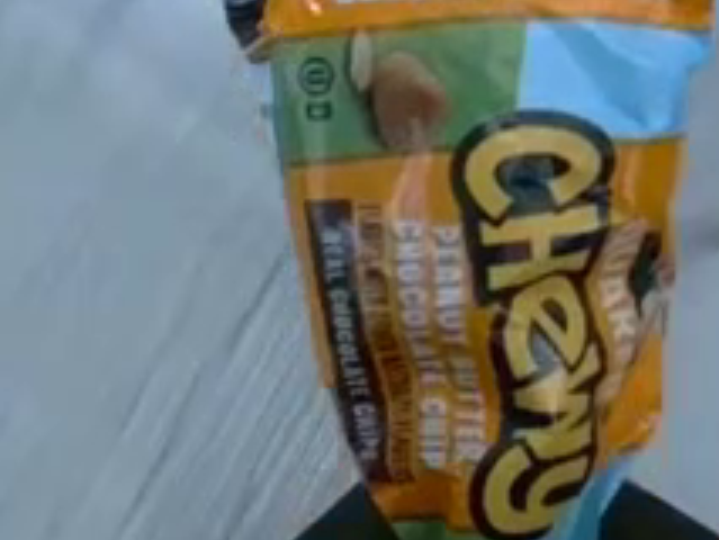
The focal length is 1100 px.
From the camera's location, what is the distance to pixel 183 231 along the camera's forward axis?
0.801 ft

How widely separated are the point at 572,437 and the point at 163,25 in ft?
0.633

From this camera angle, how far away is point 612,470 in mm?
88

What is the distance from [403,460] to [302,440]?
15.9 centimetres

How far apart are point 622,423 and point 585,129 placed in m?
0.024

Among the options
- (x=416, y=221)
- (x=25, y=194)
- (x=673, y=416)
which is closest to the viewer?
(x=416, y=221)

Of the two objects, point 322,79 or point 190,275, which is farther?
point 190,275

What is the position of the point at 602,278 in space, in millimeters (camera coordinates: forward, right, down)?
(82, 18, 1)

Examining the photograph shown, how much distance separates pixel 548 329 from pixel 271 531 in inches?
6.54

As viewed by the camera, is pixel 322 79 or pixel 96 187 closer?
pixel 322 79

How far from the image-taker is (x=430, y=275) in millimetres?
82

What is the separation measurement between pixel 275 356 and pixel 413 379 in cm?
16.2

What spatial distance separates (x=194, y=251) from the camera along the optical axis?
9.61 inches

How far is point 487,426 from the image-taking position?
0.083 m

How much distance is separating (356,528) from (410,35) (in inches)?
1.54

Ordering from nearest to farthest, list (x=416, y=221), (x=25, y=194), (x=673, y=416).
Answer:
(x=416, y=221) < (x=25, y=194) < (x=673, y=416)

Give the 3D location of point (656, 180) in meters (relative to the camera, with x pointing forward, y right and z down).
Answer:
(0.083, 0.022, -0.007)

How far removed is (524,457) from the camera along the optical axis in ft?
0.273

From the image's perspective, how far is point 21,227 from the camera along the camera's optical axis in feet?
0.766

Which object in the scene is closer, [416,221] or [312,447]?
[416,221]

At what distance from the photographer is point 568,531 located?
0.085 m

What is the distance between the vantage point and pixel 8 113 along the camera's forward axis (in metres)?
0.238

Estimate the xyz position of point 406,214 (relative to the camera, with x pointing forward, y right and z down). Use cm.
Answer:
(8.2, 0.3, -0.4)
